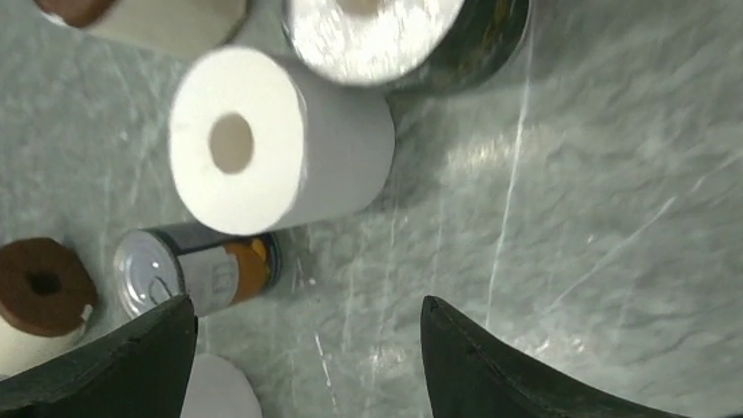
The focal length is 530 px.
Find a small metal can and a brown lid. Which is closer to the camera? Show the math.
Small metal can: at (163, 261), depth ≈ 34.9 cm
Brown lid: at (36, 280), depth ≈ 56.0 cm
Depths: 34.9 < 56.0
Closer to the camera: small metal can
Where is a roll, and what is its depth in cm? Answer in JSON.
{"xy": [277, 148], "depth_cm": 28.6}
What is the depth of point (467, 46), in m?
0.25
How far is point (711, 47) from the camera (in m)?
0.25
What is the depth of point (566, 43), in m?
0.29
